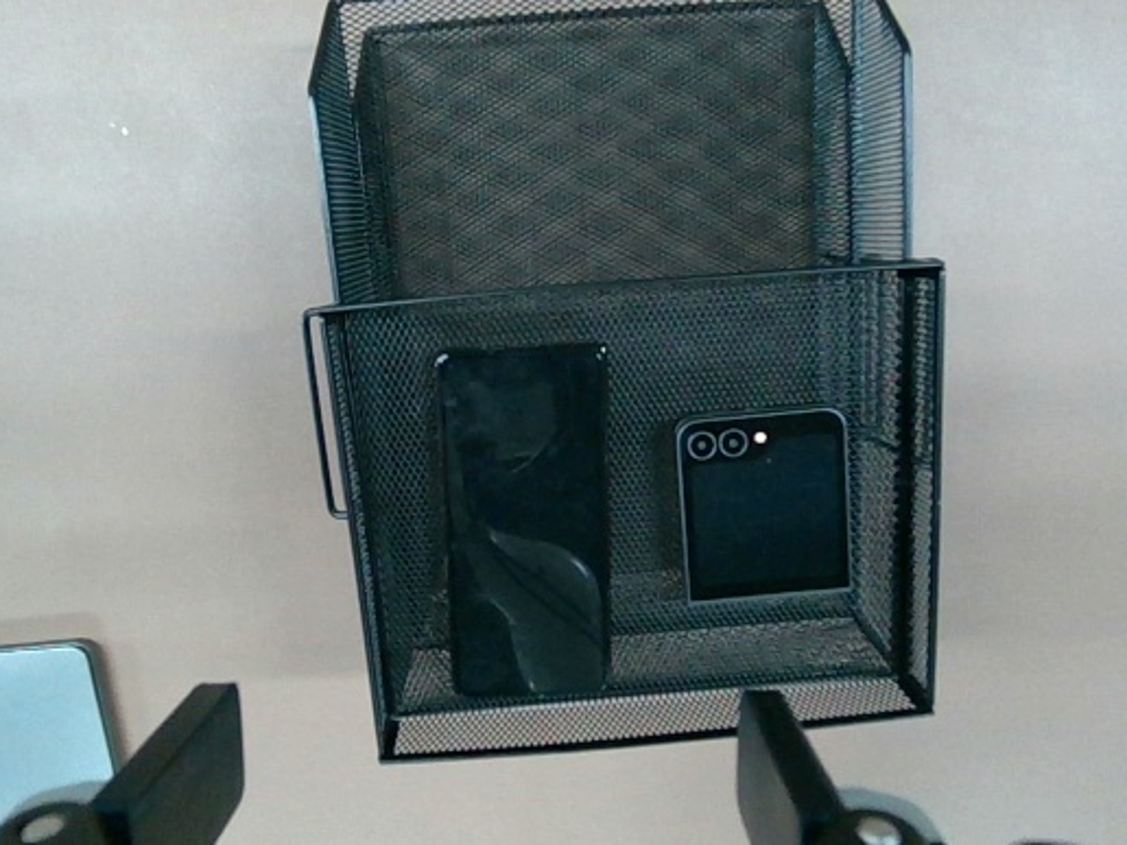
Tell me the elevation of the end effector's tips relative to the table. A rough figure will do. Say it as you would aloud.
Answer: thirteen inches
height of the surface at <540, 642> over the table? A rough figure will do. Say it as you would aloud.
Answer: six inches
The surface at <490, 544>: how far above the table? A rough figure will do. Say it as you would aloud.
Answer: six inches
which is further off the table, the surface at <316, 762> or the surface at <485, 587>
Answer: the surface at <485, 587>
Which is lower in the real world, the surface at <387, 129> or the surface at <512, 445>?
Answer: the surface at <387, 129>
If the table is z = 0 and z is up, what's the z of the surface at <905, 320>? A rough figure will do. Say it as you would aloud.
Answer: five inches
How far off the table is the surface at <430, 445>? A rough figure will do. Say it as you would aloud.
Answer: five inches
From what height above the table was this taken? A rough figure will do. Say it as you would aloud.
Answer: nineteen inches
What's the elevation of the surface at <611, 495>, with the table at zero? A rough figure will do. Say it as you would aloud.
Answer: five inches
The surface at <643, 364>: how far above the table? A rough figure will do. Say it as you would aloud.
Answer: five inches
